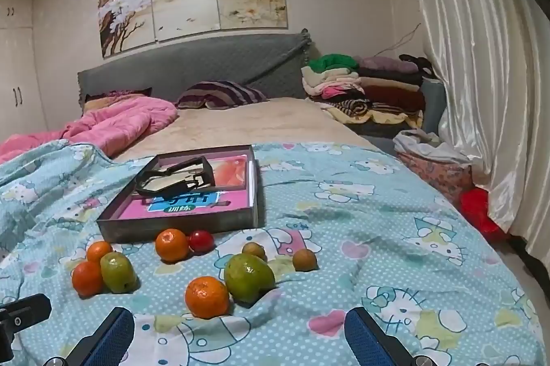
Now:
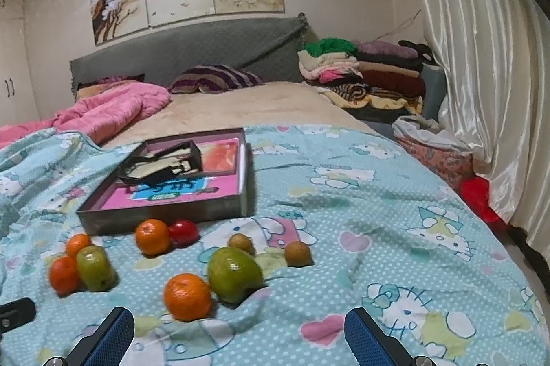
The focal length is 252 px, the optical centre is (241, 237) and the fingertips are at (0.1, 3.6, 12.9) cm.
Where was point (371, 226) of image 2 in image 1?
[370, 236]
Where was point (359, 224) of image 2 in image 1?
[359, 234]
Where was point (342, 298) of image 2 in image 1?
[344, 297]
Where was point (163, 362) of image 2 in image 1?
[186, 354]
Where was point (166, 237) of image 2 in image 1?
[185, 245]
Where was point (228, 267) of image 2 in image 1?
[245, 270]
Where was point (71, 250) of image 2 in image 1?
[93, 256]
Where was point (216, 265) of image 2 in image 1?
[233, 269]
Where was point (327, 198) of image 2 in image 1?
[331, 211]
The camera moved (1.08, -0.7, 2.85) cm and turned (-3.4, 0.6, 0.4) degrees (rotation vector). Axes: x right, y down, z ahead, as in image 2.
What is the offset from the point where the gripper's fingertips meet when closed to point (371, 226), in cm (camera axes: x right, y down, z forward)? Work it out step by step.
Same point in image 1: (370, 236)
Lens distortion: too large to triangulate
Depth by eye ≈ 23.9 cm
Right of the camera ≈ 13.6 cm
Down from the camera ≈ -1.1 cm
Offset = (right, down, depth) − fingertips = (13.6, -1.1, 23.9) − (0.1, 3.6, 12.9) = (13.5, -4.7, 11.0) cm
If I closed now, would that point be between the fingertips? no
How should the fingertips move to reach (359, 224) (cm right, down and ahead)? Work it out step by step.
Same point in image 1: (359, 234)
Lens distortion: small
Corrected for the turn = (359, 234) rotated by (3.4, -0.6, -0.4) degrees = (356, 218)
Disparity in y = 218 − 224 = -6 px, too small to triangulate
Depth by eye ≈ 24.3 cm
Right of the camera ≈ 12.4 cm
Down from the camera ≈ -1.4 cm
Offset = (right, down, depth) − fingertips = (12.4, -1.4, 24.3) − (0.1, 3.6, 12.9) = (12.3, -5.0, 11.4) cm
If I closed now, would that point be between the fingertips? no
